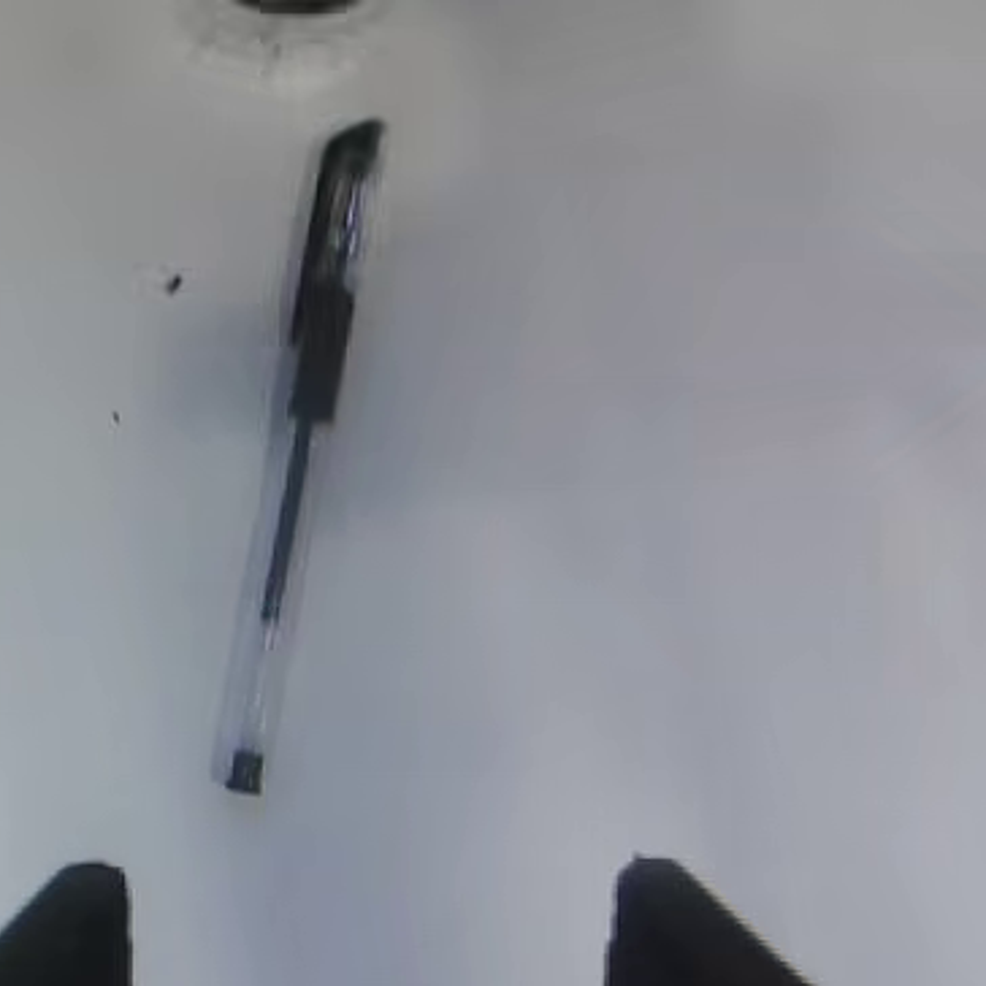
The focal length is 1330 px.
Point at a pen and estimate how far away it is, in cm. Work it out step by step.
Pixel: (326, 291)
Opposite edges: (235, 789), (356, 125)
Span in pixels = sqrt((356 - 235)^2 + (789 - 125)^2) = 675 px
Physical span: about 15.1 cm
Distance = focal length * physical span / span in pixels = 1330 * 15.1 / 675 = 29.8 cm
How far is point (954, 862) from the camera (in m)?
0.331
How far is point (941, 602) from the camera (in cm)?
33.3
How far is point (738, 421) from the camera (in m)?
0.323
